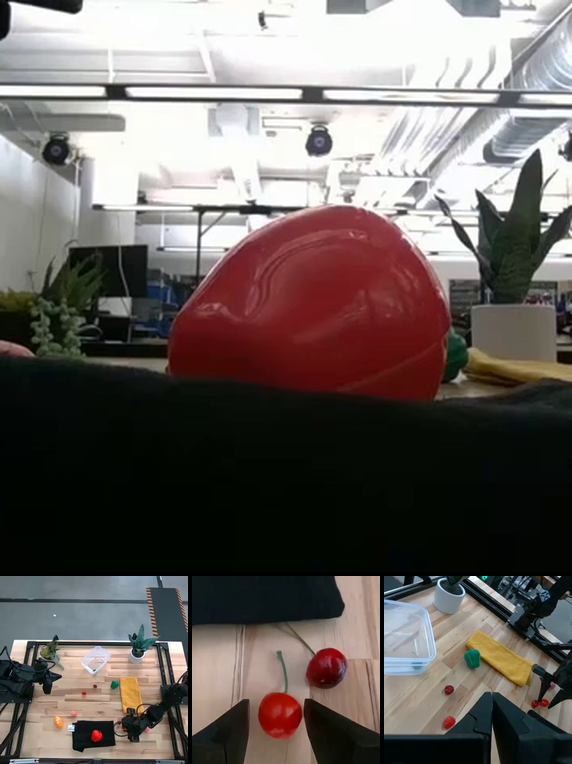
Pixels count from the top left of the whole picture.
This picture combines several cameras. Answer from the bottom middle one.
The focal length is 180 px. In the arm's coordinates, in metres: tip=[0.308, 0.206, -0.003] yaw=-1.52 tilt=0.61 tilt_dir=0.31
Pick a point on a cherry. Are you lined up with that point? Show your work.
Cherry: pixel (279, 713)
Going straight down, the gripper lands at: (279, 706)
Offset right in the image ≈ 0.001 m
Offset up in the image ≈ -0.004 m
Image right, in the arm's axes = (cos(yaw), sin(yaw)) = (cos(-1.52), sin(-1.52)) = (0.051, -0.999)
Image up, in the arm's axes = (-sin(yaw), cos(yaw)) = (0.999, 0.051)
Move = offset right × image right + offset up × image up = 0.001 × (0.051, -0.999) + (-0.004) × (0.999, 0.051) = (-0.004, -0.001) m
Goal = tip + move = (0.308, 0.206) + (-0.004, -0.001) = (0.304, 0.205) m
Distance to move = √((-0.004)² + (-0.001)²) = 0.004 m
Lined up (within 0.02 m)? 0.004 < 0.02, so yes
